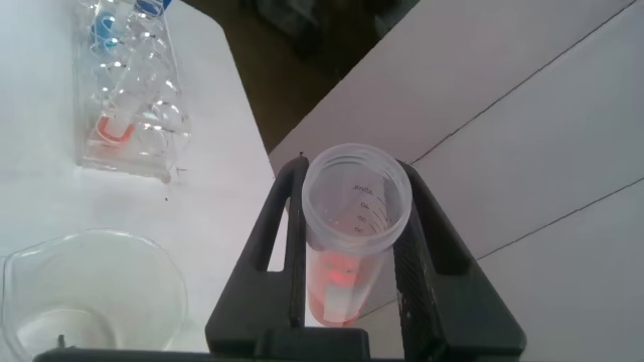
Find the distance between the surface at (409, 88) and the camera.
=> 109.8 cm
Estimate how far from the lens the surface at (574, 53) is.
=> 91.3 cm
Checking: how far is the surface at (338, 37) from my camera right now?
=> 331.8 cm
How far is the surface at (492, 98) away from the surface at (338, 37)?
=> 261.6 cm
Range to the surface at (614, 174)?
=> 82.2 cm
